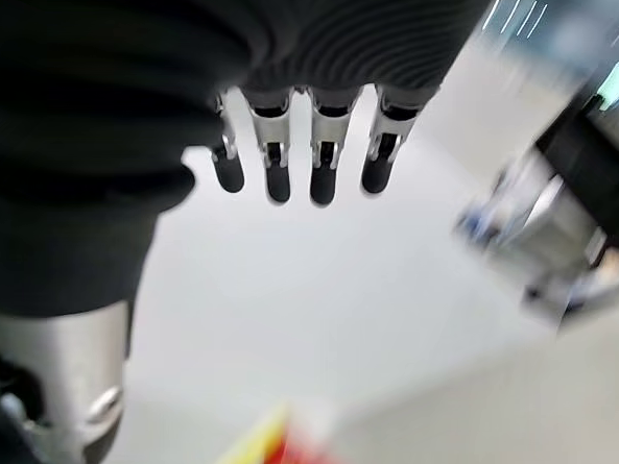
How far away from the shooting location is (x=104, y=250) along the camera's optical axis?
0.219 feet

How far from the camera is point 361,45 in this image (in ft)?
0.239

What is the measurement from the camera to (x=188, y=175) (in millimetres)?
71

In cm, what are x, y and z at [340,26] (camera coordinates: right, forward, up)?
(0.6, 6.8, 4.0)

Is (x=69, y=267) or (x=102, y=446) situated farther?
(x=102, y=446)

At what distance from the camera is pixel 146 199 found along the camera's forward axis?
65 mm

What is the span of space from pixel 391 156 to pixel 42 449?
0.611ft

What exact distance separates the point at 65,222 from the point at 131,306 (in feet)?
0.152

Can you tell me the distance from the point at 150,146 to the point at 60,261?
0.099 feet

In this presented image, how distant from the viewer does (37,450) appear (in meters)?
0.117

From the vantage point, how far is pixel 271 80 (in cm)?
8.3

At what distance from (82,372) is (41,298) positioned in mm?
41

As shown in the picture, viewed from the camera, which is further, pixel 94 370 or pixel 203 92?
pixel 94 370

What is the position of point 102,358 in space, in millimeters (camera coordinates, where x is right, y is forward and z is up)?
(-64, 99, -39)

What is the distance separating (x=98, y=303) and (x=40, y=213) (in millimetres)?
29

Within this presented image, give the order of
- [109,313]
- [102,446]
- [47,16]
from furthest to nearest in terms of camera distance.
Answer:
[102,446] → [109,313] → [47,16]

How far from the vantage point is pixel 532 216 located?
320 millimetres

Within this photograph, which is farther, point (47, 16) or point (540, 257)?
point (540, 257)

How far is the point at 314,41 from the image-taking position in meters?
0.071

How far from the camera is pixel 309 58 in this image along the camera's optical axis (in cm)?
7.5

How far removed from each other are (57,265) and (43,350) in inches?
1.64

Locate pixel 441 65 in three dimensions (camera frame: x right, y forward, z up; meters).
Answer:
(0.031, 0.082, 0.039)

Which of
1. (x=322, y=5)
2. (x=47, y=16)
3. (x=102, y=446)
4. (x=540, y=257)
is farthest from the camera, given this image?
(x=540, y=257)
